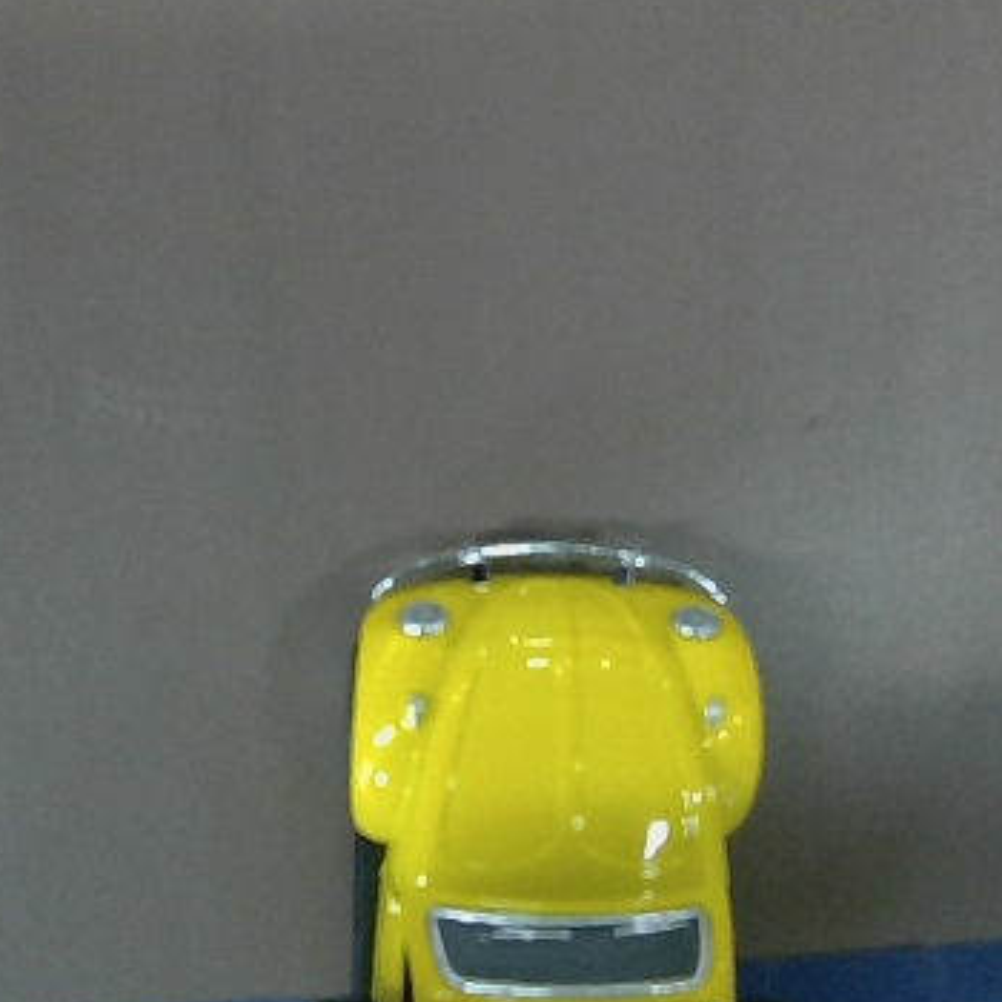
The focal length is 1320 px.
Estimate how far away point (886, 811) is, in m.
0.174
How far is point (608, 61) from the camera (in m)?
0.164
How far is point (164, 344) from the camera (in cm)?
16.5
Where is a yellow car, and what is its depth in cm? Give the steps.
Location: (556, 757)
Endpoints: (376, 914), (728, 914)
Size in pixels = 728 − 376 = 352 px
Physical size ≈ 3.9 cm
Depth = focal length × physical size / size in pixels = 1320 × 3.9 / 352 = 14.6 cm
